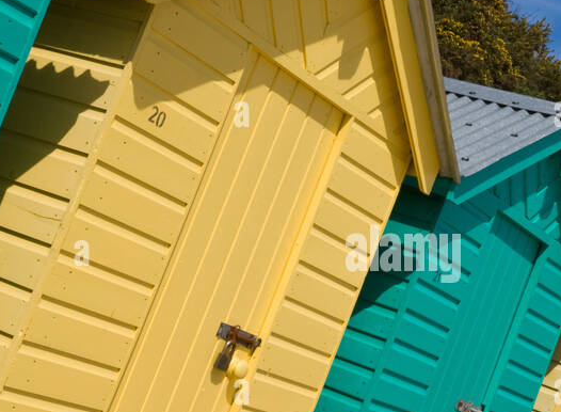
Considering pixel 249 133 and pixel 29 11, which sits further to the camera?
pixel 249 133

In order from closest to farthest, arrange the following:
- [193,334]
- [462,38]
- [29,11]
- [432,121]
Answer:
[29,11]
[193,334]
[432,121]
[462,38]

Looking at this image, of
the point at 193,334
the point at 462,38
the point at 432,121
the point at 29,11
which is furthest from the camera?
the point at 462,38

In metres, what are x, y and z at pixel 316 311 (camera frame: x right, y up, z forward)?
(0.22, -0.64, 7.03)

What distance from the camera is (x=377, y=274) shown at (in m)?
7.77

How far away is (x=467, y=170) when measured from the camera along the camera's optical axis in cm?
763

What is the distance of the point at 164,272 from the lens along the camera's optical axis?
5980 millimetres

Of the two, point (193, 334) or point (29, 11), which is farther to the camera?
point (193, 334)

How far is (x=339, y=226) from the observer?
23.1 feet

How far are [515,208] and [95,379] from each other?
3897 mm

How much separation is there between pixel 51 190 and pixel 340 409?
2.95 meters

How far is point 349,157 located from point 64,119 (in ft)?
6.70

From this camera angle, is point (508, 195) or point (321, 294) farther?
point (508, 195)

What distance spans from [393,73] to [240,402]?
2.26m

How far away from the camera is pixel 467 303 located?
827 cm

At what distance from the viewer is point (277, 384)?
271 inches

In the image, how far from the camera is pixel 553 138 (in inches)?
340

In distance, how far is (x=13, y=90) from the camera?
524 centimetres

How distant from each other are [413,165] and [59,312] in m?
2.87

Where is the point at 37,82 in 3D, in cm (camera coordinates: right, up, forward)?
(-114, 58, 567)

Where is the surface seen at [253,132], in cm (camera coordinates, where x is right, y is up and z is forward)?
(-14, 39, 632)

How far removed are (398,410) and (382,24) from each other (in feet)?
8.78

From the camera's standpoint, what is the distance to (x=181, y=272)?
608 centimetres
